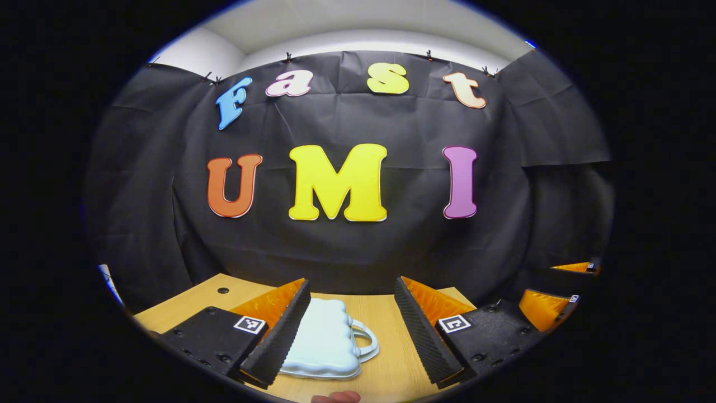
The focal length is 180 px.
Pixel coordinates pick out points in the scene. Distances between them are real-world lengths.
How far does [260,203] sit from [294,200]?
5.34 inches

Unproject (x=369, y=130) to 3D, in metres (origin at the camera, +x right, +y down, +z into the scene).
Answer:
(0.038, -0.268, 0.528)

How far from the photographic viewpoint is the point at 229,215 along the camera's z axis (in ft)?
1.817

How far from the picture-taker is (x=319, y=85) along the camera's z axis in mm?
519

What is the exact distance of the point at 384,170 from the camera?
534 mm

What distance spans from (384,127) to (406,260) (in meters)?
0.505

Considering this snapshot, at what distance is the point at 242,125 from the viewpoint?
53.1cm

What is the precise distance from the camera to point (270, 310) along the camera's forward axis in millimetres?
65

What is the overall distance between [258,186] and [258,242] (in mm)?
237

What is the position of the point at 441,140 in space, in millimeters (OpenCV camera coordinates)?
(278, -235, 508)

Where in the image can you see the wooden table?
[403, 358]

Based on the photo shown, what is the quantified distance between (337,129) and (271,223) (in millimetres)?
425

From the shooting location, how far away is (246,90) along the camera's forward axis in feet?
1.689

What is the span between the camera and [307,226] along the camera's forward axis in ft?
1.830

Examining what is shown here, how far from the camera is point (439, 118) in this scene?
0.512 meters
